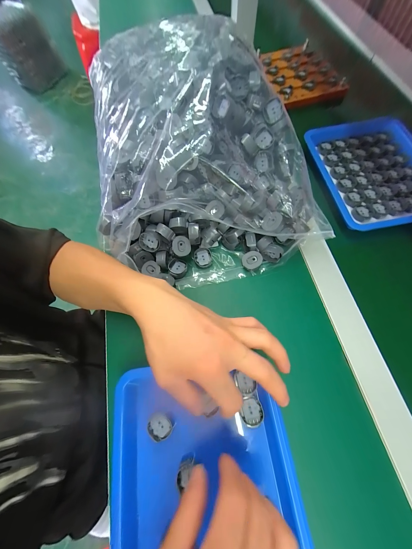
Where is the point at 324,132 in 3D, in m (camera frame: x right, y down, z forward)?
(0.217, -0.261, 0.374)

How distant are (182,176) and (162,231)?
0.246 feet

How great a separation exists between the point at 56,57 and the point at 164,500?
257.6cm

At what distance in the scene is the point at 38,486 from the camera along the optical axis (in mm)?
241

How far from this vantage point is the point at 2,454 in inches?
8.23

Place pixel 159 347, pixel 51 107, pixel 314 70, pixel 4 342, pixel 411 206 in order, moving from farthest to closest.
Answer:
pixel 51 107, pixel 314 70, pixel 411 206, pixel 4 342, pixel 159 347

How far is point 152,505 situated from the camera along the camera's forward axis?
0.203 m

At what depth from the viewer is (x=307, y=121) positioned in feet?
1.522

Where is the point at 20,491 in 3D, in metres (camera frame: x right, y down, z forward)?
(-0.197, 0.230, 0.217)

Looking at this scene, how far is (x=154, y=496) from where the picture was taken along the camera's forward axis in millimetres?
208

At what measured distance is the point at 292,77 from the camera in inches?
17.95

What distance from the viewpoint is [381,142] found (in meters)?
0.365

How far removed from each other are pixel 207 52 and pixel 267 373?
0.387 meters

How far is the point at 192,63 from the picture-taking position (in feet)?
0.803

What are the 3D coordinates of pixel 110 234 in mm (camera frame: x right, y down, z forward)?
(-133, -56, 286)

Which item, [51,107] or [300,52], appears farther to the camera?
[51,107]

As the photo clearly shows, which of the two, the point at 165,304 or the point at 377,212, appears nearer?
the point at 165,304

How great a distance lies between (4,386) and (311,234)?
391 millimetres

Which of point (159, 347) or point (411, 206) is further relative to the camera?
point (411, 206)

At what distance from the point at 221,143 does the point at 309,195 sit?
5.60 inches

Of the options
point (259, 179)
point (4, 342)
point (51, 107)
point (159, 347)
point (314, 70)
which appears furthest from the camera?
point (51, 107)

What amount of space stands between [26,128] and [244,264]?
8.488 ft

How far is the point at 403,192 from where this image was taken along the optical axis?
0.328 metres
